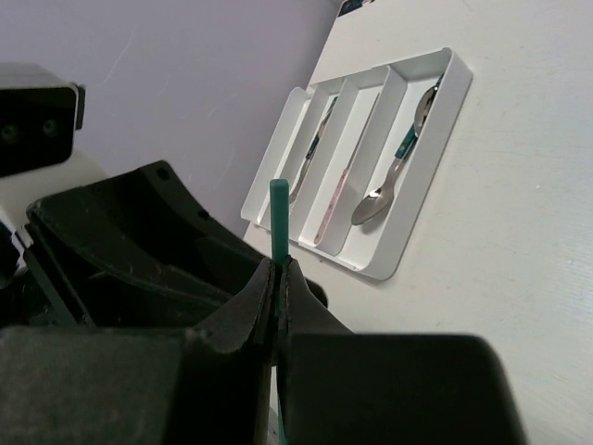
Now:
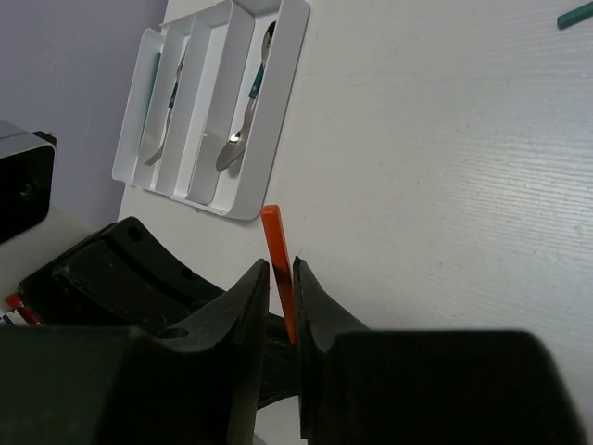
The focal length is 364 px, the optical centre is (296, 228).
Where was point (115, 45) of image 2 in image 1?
[264, 100]
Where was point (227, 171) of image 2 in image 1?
[361, 227]
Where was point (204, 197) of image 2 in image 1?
[332, 248]
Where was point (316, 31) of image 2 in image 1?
[478, 97]
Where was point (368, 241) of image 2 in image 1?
[530, 329]
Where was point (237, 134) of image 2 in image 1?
[377, 191]
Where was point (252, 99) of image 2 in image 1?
[398, 159]
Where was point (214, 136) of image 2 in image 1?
[352, 190]
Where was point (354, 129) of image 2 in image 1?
[519, 201]
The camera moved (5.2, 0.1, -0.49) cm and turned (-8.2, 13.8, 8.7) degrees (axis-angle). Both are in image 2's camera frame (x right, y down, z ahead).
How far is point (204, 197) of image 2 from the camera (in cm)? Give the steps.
In image 1: (332, 248)
Lens distortion: small
With the camera's turn undone = (332, 248) rotated by (8.2, -13.8, -8.7) degrees = (243, 197)
Disparity in x = 243 − 204 = 39 px
Pixels from centre = 243 − 296 = -53 px
Depth = (focal length × move right − pixels from centre × move ahead) ÷ disparity = (364 × 5.2 − (-53) × (-0.49)) ÷ 39 = (1892.8 − 25.97) ÷ 39 = 1866.83 ÷ 39 = 47.9 cm
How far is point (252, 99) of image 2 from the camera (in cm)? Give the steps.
In image 1: (398, 159)
Lens distortion: small
With the camera's turn undone = (398, 159) rotated by (8.2, -13.8, -8.7) degrees = (295, 98)
Disparity in x = 295 − 252 = 43 px
Pixels from centre = 295 − 296 = -1 px
Depth = (focal length × move right − pixels from centre × move ahead) ÷ disparity = (364 × 5.2 − (-1) × (-0.49)) ÷ 43 = (1892.8 − 0.49) ÷ 43 = 1892.31 ÷ 43 = 44.0 cm
